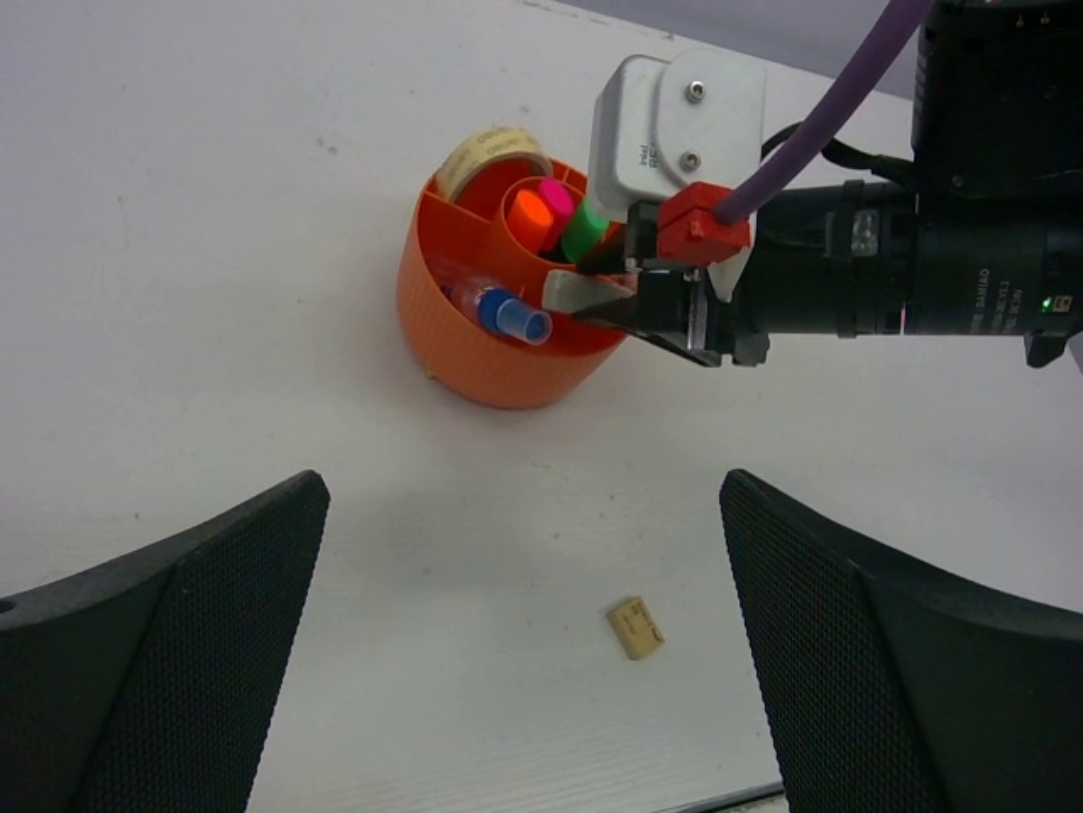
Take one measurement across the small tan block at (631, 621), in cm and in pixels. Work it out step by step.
Real size ≈ 3.4 cm
Edges: (622, 603), (649, 654)
Size in pixels = √((649 - 622)² + (654 - 603)²) = 58 px
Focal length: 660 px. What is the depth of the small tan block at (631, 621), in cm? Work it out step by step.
Depth = focal length · real size / size in pixels = 660 · 3.4 / 58 = 38.7 cm
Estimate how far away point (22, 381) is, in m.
0.346
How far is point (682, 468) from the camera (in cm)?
47.8
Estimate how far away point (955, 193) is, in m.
0.211
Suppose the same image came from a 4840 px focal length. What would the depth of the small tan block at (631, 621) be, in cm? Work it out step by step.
Depth = focal length · real size / size in pixels = 4840 · 3.4 / 58 = 283.7 cm
